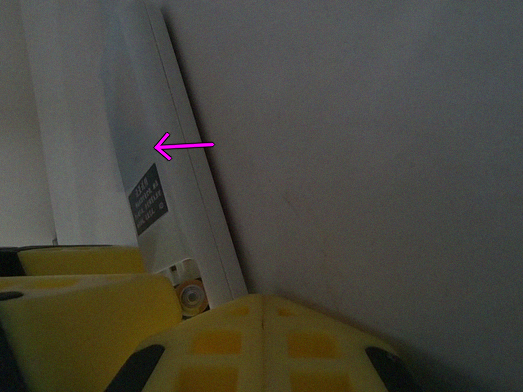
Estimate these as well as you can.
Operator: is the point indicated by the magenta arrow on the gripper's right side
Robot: No
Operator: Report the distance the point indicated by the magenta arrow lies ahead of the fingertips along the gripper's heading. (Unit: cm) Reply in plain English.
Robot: Counting only the direction the gripper points, the point indicated by the magenta arrow is ahead of the jaw tips by 3 cm.
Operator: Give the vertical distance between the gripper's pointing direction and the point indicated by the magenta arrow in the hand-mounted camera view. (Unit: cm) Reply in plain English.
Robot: Measured in the wrist cam image, the point indicated by the magenta arrow's vertical distance from the end effector's aim line is 4 cm up.
